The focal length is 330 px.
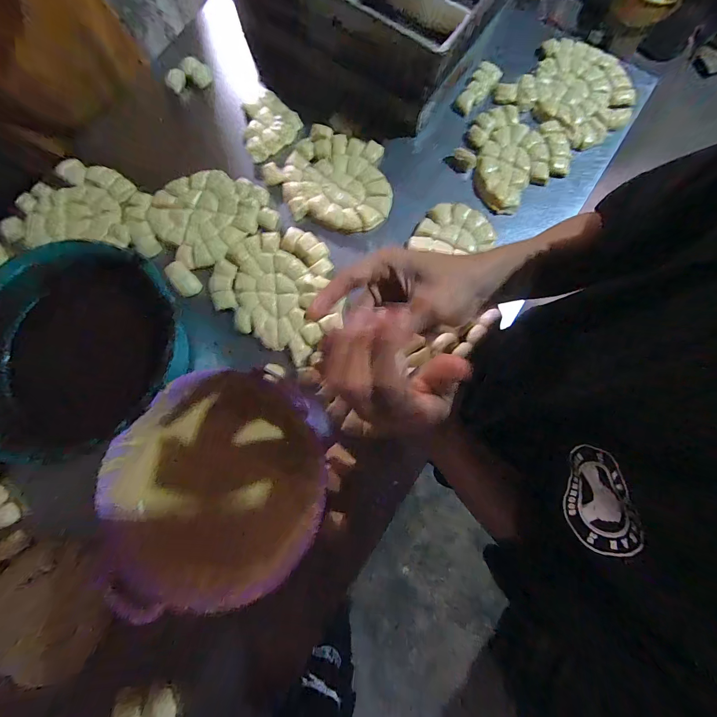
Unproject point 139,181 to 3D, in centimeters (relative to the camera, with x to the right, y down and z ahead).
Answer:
(-51.7, -41.8, 77.5)

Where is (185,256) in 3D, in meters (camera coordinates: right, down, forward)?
(-0.308, -0.181, 0.583)

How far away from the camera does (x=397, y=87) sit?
0.601 m

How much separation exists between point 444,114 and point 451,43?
0.151 meters

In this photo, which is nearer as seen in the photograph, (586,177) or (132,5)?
(586,177)

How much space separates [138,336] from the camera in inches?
21.33

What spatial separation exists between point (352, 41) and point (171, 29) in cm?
90.2

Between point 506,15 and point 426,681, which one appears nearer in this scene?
point 506,15

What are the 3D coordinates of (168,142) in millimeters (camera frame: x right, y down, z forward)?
(-441, -502, 761)

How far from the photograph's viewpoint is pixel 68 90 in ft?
2.054

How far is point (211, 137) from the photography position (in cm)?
78.4

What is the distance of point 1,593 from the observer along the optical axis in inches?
19.11

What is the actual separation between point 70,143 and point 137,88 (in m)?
0.179

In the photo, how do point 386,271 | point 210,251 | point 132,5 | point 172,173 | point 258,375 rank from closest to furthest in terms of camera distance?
point 386,271 < point 258,375 < point 210,251 < point 172,173 < point 132,5

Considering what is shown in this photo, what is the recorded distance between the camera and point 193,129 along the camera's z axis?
0.766 m

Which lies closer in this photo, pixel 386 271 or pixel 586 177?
pixel 386 271

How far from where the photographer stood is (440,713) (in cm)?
121.2

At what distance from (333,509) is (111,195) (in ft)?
2.254

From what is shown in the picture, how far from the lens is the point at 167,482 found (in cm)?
46.0

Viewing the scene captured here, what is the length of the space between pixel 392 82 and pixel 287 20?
0.724 feet

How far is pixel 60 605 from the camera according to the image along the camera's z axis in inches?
18.41

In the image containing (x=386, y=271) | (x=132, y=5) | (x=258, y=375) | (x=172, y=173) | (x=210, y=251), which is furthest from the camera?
(x=132, y=5)

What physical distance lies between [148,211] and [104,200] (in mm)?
89
